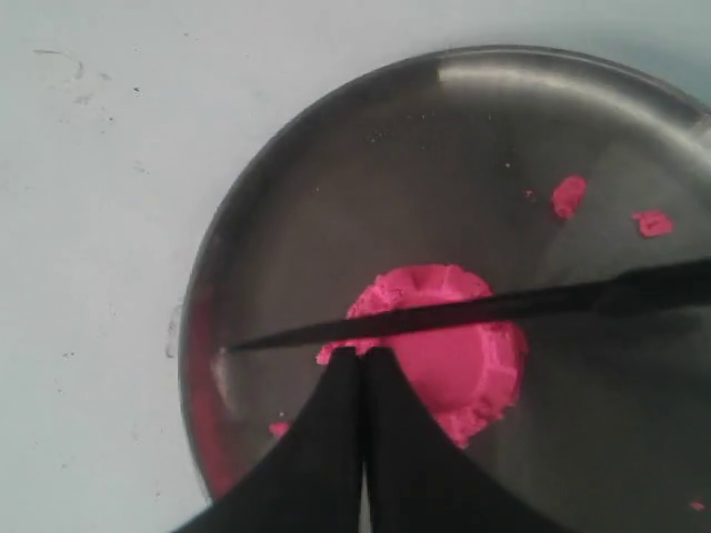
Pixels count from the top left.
Say the depth of the spot at [217, 478]. I need it in mm.

206

Is the spot at [529, 154] nearer to the point the photo was taken from than the pink dough seen at [451, 360]?

no

depth of the black knife seen at [468, 313]
I need it in mm.

213

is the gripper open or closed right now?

Looks closed.

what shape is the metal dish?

It's round, with a raised rim.

Tell me by how much the spot at [27, 273] is farther from the camera than the spot at [203, 465]. I need it in mm.

42

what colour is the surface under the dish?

It's white or pale grey, with a few dark marks.

